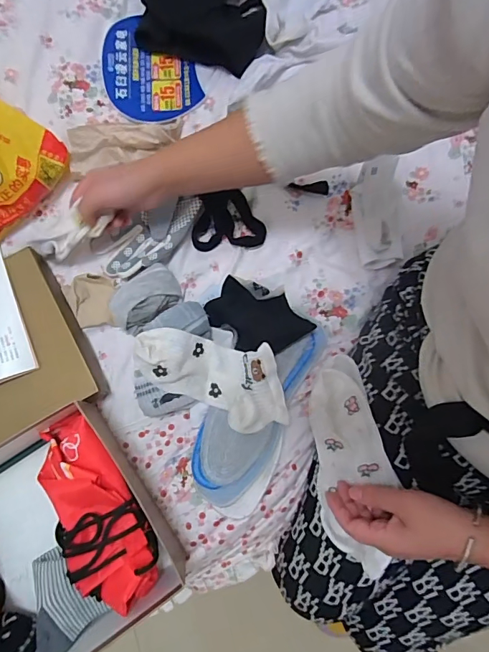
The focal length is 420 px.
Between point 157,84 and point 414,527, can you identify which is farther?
point 157,84

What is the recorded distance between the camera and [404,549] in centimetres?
39.7

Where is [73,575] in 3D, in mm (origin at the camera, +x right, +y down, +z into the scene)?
(-182, 266, 420)

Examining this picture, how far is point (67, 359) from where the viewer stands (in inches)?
19.14

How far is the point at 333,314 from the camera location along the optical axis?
0.583m

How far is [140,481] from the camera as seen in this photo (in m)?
0.498

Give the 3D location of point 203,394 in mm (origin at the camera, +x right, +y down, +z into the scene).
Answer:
(-51, 84, 506)

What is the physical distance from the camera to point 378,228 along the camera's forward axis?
0.544m

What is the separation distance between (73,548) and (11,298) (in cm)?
29.4

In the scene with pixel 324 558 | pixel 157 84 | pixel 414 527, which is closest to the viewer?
pixel 414 527

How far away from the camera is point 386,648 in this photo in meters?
0.545

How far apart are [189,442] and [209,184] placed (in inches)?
11.97

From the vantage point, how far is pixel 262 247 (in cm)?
57.6

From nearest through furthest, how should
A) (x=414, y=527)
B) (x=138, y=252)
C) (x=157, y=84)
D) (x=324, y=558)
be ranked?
(x=414, y=527)
(x=324, y=558)
(x=138, y=252)
(x=157, y=84)

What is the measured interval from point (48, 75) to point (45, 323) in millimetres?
363

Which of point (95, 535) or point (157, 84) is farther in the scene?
point (157, 84)

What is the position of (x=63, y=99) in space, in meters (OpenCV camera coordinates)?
(-0.254, -0.314, 0.577)

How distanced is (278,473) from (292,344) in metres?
0.159

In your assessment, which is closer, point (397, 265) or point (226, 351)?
point (226, 351)

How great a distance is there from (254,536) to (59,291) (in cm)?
40.0

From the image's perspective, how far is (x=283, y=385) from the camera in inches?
21.32

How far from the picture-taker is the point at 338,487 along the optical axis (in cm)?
47.5

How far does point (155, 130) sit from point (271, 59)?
0.597 ft
